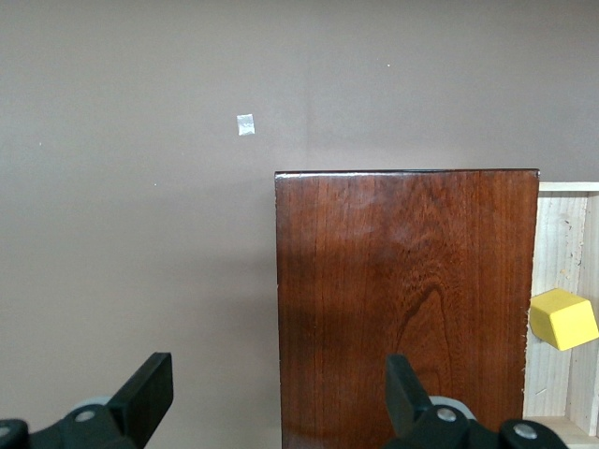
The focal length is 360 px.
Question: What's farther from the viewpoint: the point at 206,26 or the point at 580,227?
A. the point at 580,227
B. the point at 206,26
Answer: B

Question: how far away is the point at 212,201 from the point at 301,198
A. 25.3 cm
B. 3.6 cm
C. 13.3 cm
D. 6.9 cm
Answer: A

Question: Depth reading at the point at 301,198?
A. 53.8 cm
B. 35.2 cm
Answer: B

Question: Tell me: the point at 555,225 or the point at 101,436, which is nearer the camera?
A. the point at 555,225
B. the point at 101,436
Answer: B

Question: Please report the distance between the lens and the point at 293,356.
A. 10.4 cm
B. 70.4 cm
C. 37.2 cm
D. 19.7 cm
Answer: C

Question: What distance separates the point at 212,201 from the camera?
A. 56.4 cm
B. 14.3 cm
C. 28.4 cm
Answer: A

